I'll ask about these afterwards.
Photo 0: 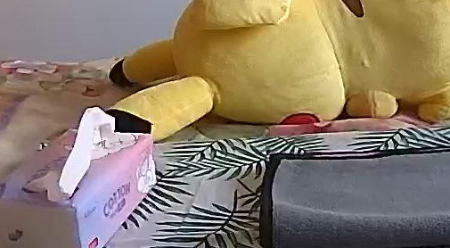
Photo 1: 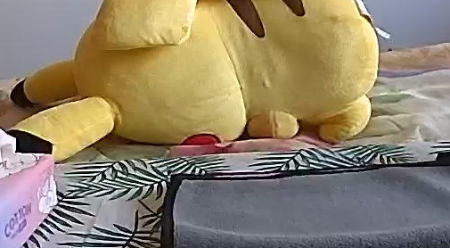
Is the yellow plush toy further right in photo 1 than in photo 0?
no
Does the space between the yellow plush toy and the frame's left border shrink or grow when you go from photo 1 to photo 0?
grow
